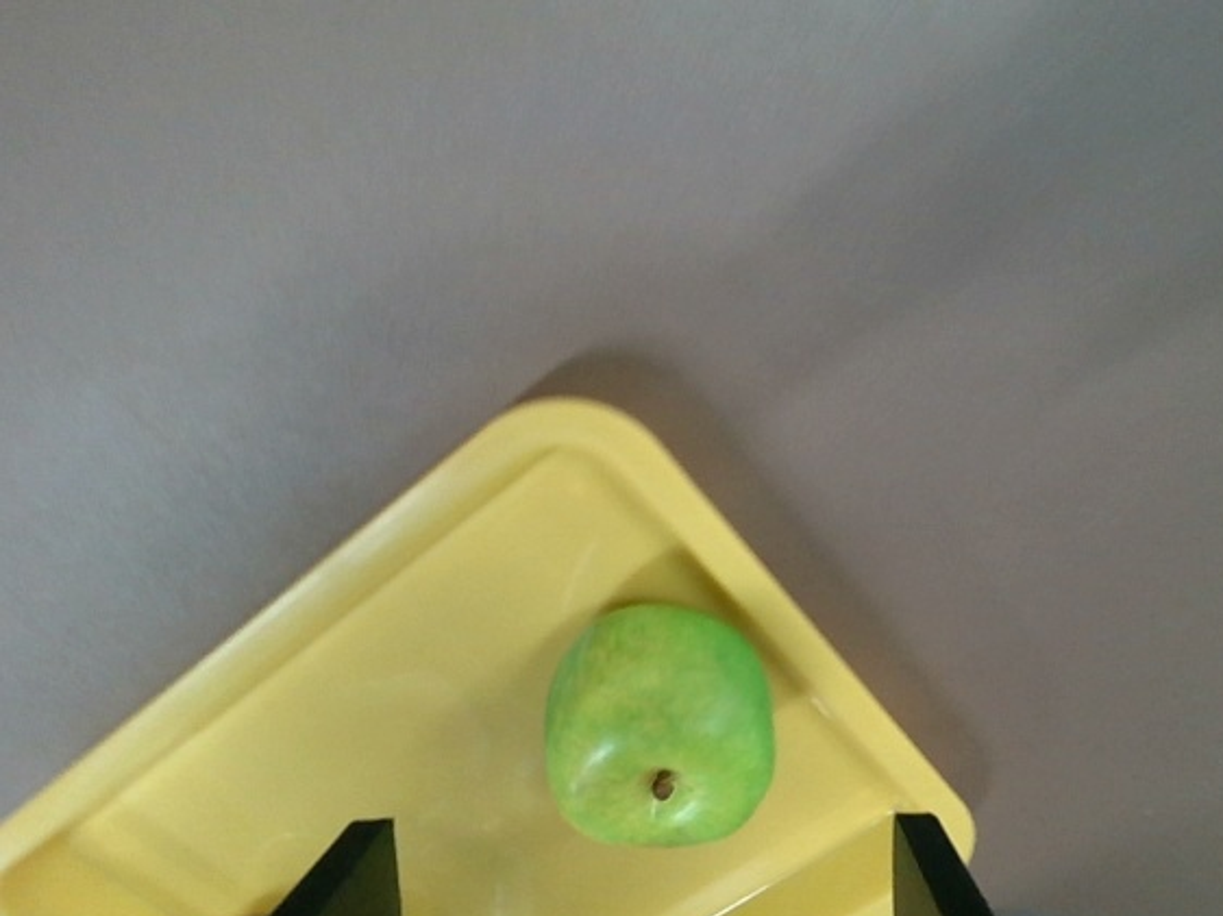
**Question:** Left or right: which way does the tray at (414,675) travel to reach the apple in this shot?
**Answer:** right

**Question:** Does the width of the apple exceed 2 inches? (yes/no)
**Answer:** yes

